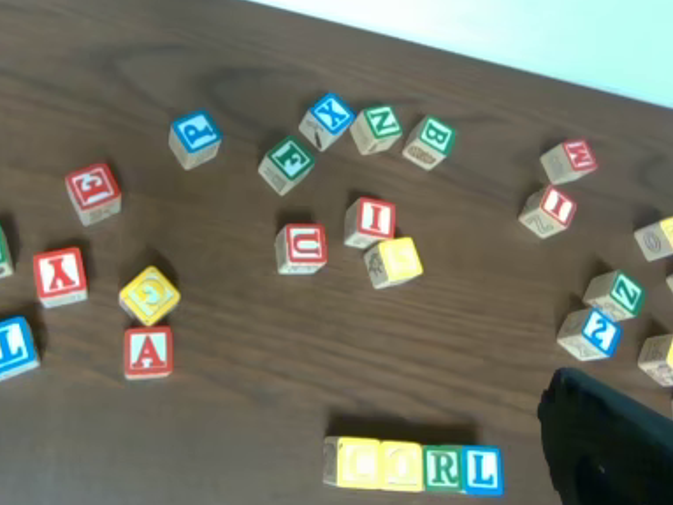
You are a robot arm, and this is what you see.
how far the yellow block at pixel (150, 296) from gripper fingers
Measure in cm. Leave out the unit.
29.9
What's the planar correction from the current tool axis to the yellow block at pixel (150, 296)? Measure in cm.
left by 7.5 and down by 15.5
